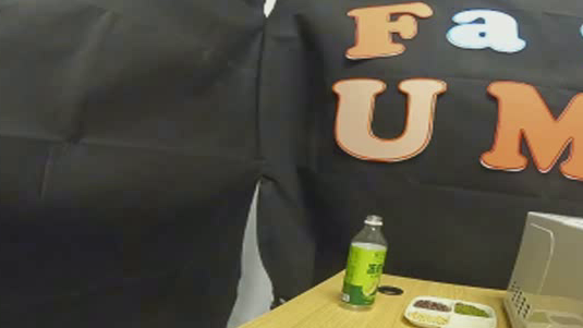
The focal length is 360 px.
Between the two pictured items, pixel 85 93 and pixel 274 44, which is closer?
pixel 85 93

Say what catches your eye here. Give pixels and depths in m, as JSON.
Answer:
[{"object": "green bottle", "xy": [362, 265], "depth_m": 0.557}, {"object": "small white dish", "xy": [450, 314], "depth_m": 0.529}]

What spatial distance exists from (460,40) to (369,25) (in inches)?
11.78

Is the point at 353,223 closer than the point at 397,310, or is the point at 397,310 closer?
the point at 397,310

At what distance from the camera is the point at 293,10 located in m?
1.19

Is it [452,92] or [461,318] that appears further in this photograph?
[452,92]

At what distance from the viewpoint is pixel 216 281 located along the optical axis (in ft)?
3.32

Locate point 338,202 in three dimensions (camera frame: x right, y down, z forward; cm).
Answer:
(13.9, 12.8, 102.3)

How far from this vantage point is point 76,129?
0.63 metres

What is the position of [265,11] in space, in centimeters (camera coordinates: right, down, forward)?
(-11.8, -68.4, 125.6)

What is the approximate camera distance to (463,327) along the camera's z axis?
1.537ft

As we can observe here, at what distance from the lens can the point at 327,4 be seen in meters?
1.13

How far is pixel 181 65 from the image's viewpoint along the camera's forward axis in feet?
2.90

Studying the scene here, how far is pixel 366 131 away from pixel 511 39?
548mm

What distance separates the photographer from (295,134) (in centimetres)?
115.4

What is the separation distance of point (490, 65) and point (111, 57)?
0.97 meters

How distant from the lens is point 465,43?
2.881 feet

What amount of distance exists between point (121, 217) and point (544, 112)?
3.577 feet
